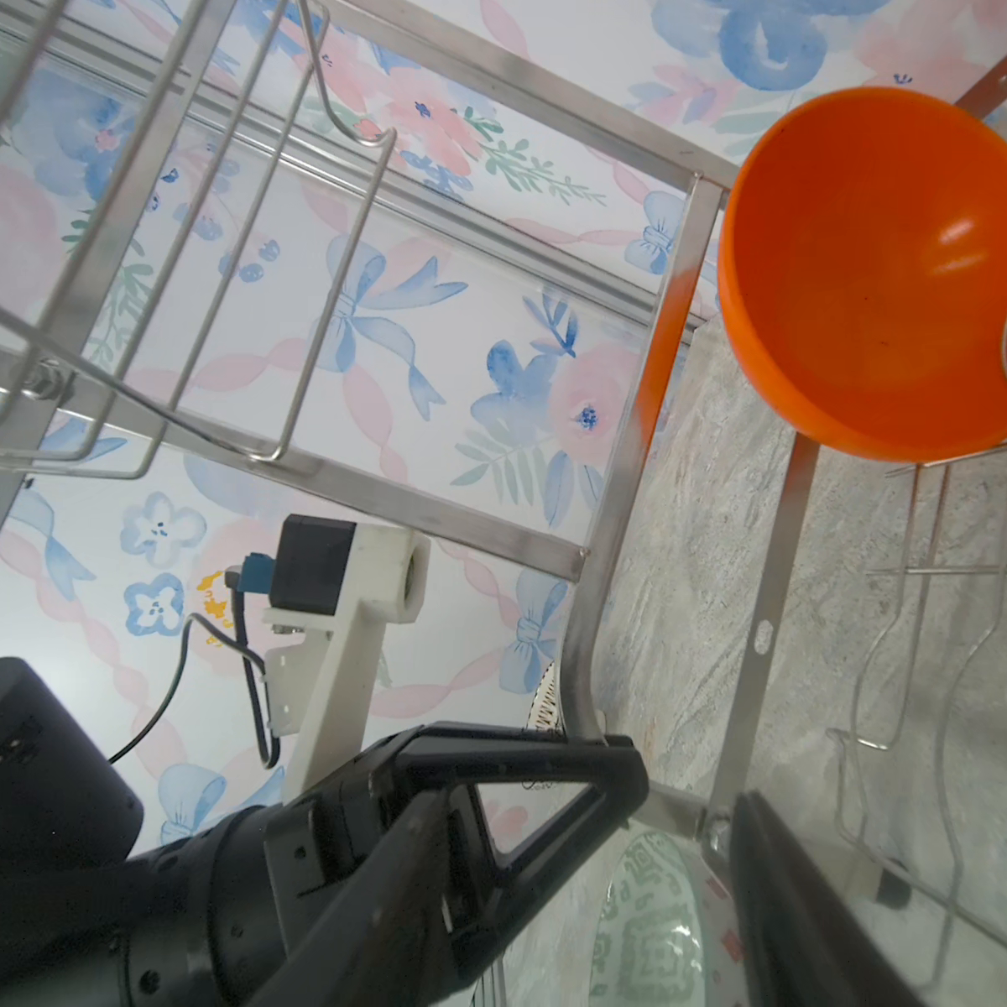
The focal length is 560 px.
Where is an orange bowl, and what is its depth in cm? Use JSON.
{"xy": [889, 218], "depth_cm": 19.2}
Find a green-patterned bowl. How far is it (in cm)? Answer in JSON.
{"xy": [665, 959], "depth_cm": 30.3}
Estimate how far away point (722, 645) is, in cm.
39.0
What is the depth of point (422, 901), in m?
0.08
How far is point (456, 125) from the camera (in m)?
0.51
